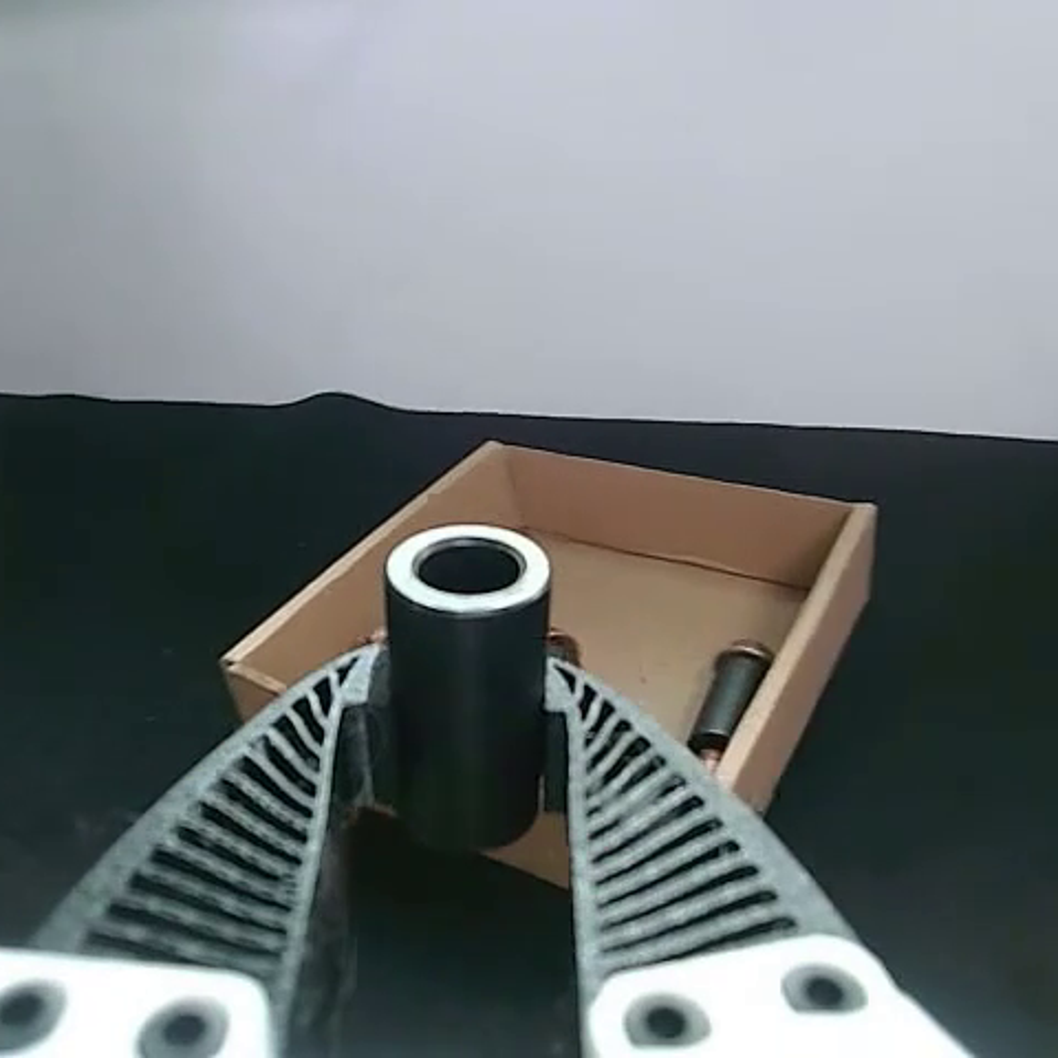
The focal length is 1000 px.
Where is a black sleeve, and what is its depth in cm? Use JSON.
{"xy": [466, 664], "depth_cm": 11.5}
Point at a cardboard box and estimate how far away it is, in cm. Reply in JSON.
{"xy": [812, 602], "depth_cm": 29.9}
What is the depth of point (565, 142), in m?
0.437
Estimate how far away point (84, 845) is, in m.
0.307
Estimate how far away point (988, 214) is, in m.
0.393
